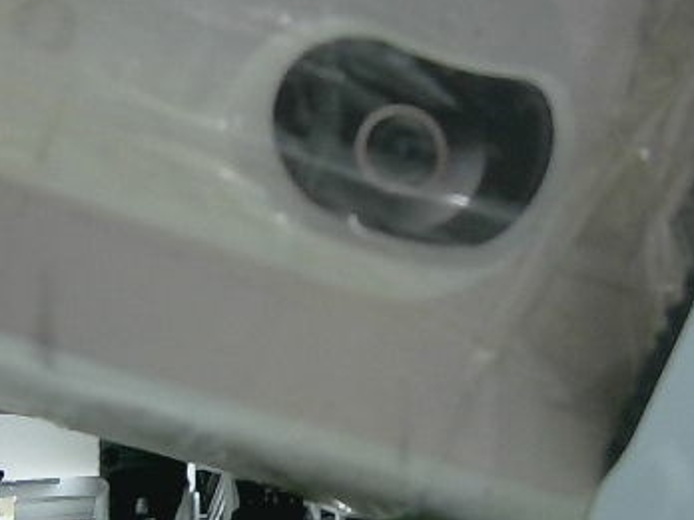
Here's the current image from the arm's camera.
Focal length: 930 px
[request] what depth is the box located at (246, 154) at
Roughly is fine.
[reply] 119 mm
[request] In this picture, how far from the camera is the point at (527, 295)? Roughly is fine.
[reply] 124 mm
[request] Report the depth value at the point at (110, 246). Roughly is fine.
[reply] 113 mm
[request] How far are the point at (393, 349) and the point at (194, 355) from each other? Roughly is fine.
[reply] 25 mm
